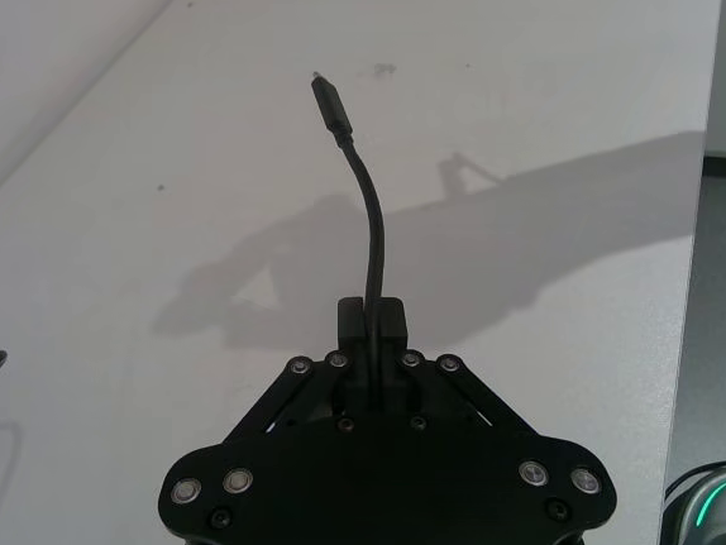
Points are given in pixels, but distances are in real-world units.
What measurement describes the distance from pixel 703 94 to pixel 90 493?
1.285ft

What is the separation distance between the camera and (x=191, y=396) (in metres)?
0.26

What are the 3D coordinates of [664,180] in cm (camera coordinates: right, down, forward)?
(15.5, -4.7, 25.7)

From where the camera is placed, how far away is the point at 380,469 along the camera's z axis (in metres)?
0.10

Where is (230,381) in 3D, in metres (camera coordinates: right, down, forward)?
(-0.069, 0.057, 0.258)

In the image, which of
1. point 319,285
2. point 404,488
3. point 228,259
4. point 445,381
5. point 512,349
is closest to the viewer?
point 404,488

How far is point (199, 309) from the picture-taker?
0.29 meters

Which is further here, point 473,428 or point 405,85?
point 405,85

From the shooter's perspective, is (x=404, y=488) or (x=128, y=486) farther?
(x=128, y=486)

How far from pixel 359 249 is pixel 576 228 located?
0.376 feet

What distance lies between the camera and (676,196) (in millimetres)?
250

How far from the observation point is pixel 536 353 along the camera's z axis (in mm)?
223

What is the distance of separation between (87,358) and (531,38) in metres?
0.36

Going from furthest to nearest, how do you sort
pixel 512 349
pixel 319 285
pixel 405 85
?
pixel 405 85 → pixel 319 285 → pixel 512 349

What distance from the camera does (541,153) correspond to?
29.0 cm

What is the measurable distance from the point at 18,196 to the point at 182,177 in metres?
0.17

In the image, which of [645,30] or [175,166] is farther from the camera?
[175,166]

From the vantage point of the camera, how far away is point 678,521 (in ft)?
2.57

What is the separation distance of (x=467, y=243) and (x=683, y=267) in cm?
10.0

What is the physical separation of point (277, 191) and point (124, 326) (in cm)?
12.8

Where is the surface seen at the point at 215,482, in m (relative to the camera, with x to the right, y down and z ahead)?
(-0.030, 0.042, 0.099)

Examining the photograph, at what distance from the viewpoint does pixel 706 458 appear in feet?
3.09

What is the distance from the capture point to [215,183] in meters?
0.35
